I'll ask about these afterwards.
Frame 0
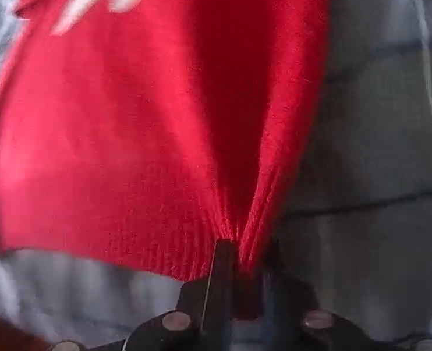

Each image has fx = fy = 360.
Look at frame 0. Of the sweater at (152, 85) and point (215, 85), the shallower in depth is point (215, 85).
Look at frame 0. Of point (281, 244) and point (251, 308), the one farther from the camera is point (281, 244).
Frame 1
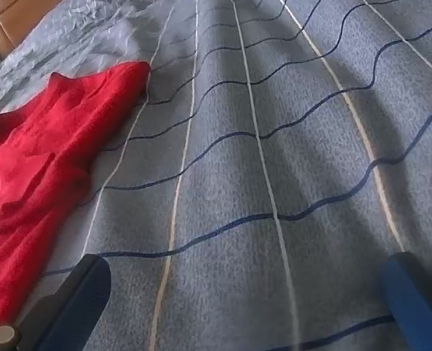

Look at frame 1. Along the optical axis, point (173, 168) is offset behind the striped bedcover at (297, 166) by 44 mm.
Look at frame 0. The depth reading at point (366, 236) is 109 mm.
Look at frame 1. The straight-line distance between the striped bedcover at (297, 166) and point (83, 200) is 131 mm.
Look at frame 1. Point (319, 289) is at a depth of 107 mm.
